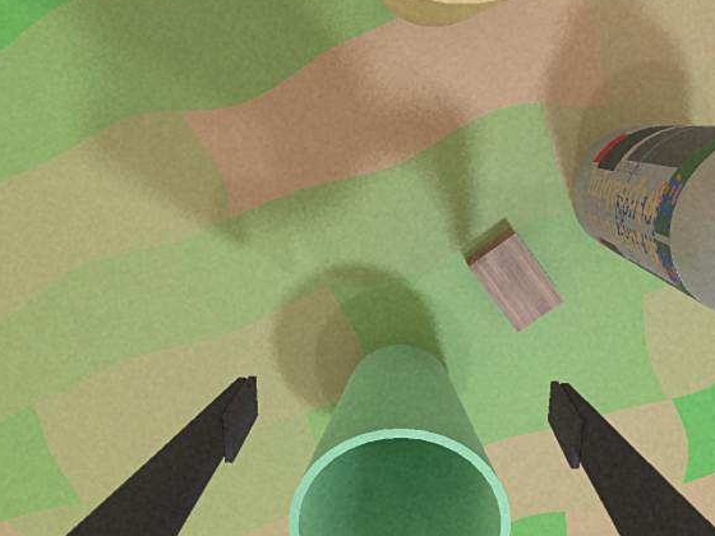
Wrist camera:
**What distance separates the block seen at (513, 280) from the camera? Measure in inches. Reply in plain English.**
9.2 inches, roughly.

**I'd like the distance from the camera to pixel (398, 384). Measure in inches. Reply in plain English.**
Around 8.1 inches.

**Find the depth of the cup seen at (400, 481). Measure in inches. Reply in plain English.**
It's roughly 9.5 inches from the lens.

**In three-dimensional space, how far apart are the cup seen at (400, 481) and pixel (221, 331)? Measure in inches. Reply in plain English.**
4.1 inches

